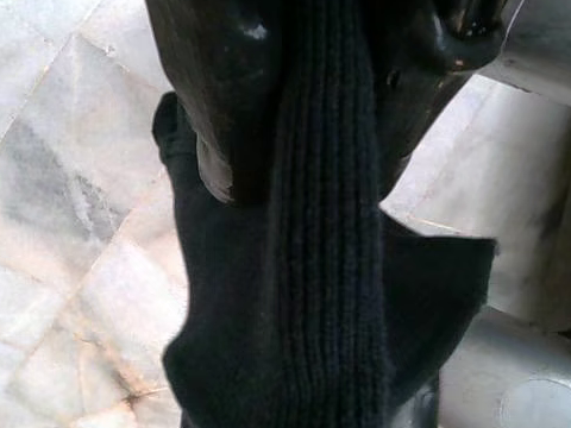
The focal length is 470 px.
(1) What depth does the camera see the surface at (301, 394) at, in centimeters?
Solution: 6.0 centimeters.
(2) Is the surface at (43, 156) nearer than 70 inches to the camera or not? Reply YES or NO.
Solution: YES.
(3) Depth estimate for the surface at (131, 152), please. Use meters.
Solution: 0.848 meters.
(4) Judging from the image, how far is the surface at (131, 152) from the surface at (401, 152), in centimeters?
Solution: 83.3 centimeters.
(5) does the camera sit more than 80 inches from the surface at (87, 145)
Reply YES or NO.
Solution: NO.
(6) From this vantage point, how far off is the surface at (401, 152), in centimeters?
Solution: 7.4 centimeters.
